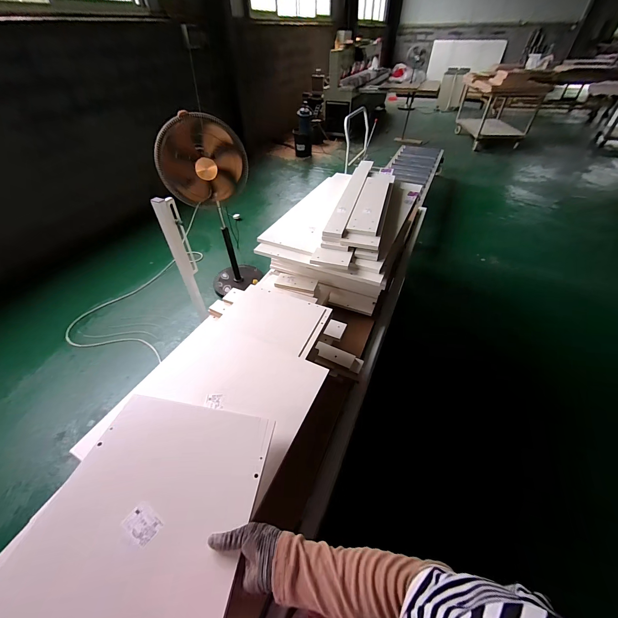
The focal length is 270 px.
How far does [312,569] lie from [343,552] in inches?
1.83

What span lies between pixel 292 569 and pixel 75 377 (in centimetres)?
187.3

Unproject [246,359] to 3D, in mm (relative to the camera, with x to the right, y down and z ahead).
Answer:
(-207, 169, 906)

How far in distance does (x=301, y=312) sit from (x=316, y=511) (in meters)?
0.595

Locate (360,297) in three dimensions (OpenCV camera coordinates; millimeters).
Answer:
(229, -50, 1220)

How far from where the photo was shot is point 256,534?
1.358ft

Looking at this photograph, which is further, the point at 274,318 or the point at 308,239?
the point at 308,239

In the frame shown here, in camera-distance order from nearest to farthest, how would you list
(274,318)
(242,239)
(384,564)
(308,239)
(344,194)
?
(384,564)
(274,318)
(308,239)
(344,194)
(242,239)

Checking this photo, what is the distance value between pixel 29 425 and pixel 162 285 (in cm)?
112.7

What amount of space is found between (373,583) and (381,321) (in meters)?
1.081

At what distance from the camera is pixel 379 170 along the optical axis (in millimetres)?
1687

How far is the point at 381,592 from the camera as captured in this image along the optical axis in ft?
1.087

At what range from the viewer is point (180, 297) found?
6.869 ft

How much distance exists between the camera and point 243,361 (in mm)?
902

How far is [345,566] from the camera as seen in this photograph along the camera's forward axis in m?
0.365

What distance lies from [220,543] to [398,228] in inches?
47.06

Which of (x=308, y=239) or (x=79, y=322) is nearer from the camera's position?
(x=308, y=239)

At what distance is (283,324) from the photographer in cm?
94.9

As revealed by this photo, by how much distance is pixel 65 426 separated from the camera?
1470mm

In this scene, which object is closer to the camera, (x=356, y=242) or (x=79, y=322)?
(x=356, y=242)

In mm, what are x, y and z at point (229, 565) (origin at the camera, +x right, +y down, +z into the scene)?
(-118, 381, 406)

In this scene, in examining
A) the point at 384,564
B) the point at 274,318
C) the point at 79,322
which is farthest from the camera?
the point at 79,322

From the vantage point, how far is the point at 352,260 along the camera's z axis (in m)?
1.059
